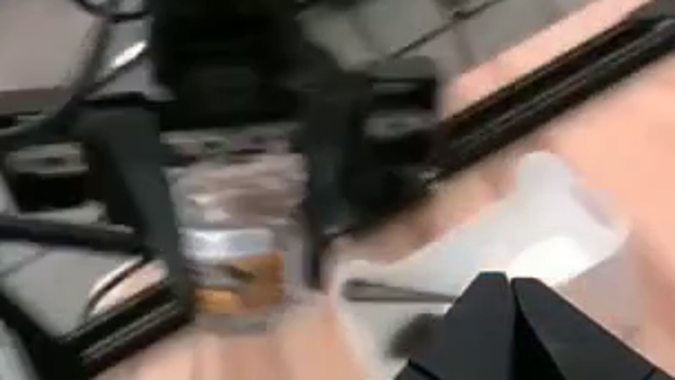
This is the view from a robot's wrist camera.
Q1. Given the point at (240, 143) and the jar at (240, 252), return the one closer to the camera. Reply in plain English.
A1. The jar at (240, 252) is nearer.

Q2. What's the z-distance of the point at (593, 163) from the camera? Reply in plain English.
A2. I'd estimate 62.9 cm.

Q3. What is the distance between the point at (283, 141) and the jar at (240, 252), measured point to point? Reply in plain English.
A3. Straight line: 8.2 cm.

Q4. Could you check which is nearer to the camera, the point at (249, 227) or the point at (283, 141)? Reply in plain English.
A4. the point at (249, 227)

